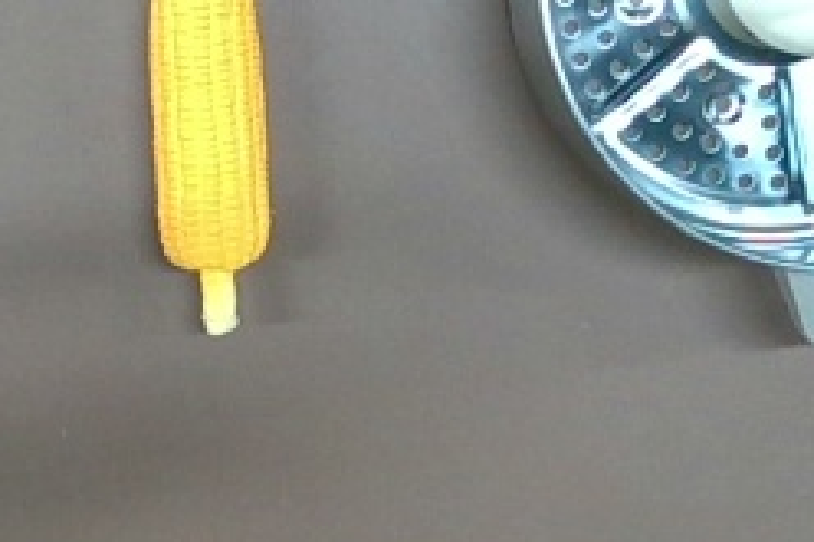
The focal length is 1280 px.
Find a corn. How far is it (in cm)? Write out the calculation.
Pixel: (205, 14)
Opposite edges: (154, 90), (262, 83)
Apparent span = √((262 - 154)² + (90 - 83)²) = 108 px
Actual span ≈ 4.5 cm
Distance = focal length · actual span / apparent span = 1280 · 4.5 / 108 = 53.3 cm
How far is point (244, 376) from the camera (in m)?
0.589
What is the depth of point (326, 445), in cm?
59.2
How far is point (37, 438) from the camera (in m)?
0.599
